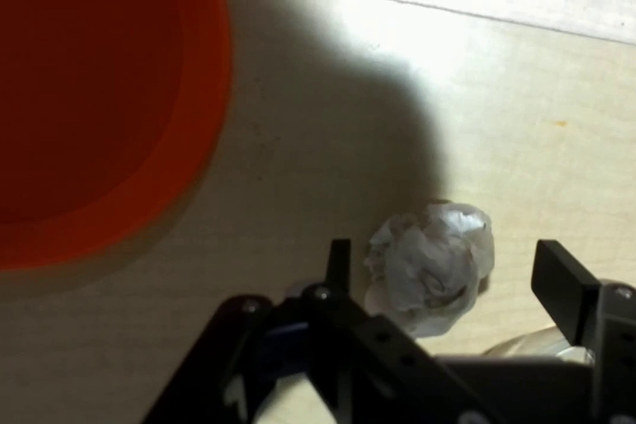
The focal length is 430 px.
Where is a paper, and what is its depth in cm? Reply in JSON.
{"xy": [433, 271], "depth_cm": 16.6}
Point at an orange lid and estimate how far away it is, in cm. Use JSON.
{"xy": [95, 118], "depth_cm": 15.0}
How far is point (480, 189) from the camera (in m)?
0.19
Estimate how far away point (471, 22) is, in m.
0.17
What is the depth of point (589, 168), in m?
0.20
